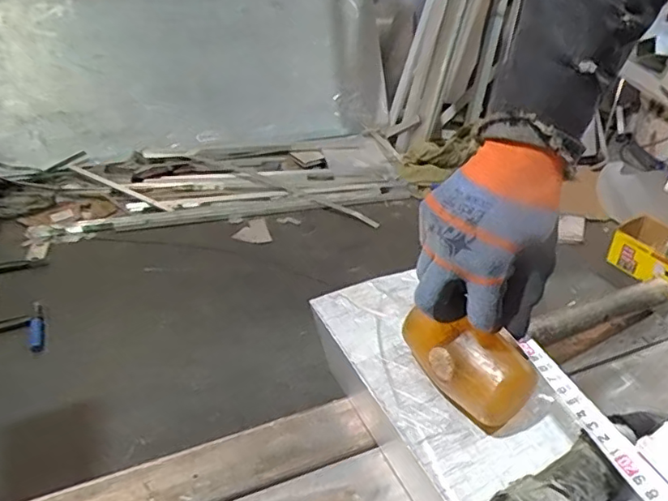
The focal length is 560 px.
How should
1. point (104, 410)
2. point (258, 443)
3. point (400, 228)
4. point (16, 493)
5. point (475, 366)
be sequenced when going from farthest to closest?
point (400, 228) → point (104, 410) → point (16, 493) → point (258, 443) → point (475, 366)

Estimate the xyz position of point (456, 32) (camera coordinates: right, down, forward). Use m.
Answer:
(0.487, -0.864, 2.204)

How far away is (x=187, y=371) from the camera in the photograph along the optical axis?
137.9 cm

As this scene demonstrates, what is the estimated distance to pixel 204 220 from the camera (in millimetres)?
2033

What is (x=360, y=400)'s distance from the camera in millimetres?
521

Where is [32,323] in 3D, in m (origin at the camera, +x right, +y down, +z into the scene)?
(-0.801, 0.193, 1.555)

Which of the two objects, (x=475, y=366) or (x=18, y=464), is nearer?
(x=475, y=366)

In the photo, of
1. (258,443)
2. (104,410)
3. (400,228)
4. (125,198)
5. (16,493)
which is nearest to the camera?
(258,443)

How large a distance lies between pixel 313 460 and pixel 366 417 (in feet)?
0.205

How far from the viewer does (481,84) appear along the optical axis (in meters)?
2.339

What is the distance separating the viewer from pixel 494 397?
15.95 inches

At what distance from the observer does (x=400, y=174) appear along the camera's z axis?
7.025 feet

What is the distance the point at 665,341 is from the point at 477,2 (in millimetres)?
2024

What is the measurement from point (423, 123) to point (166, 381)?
1.409m

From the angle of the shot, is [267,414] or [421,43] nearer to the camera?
[267,414]

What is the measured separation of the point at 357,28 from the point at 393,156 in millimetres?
640

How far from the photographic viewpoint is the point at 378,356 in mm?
498

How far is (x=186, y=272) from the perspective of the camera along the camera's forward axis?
1.769 meters

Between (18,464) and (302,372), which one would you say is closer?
(18,464)

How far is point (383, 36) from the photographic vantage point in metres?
2.562

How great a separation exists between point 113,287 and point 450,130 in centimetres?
144.7

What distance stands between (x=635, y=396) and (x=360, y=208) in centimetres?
154.8

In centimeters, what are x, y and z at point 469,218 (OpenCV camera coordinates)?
(9.4, -2.2, 38.4)
